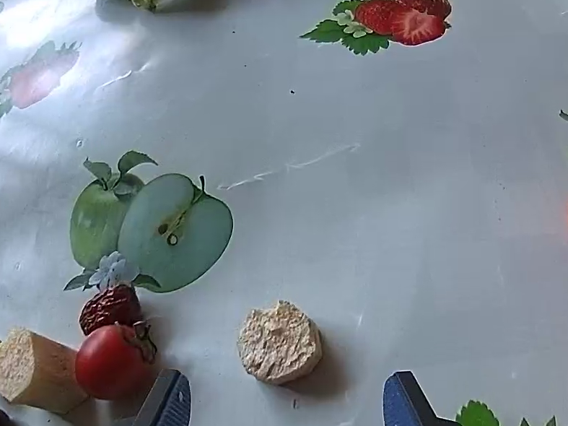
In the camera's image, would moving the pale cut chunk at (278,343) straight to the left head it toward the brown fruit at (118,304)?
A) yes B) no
A) yes
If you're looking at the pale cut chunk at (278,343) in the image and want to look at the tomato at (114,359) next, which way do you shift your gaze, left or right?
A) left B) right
A) left
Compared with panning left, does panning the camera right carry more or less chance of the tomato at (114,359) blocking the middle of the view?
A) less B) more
A) less
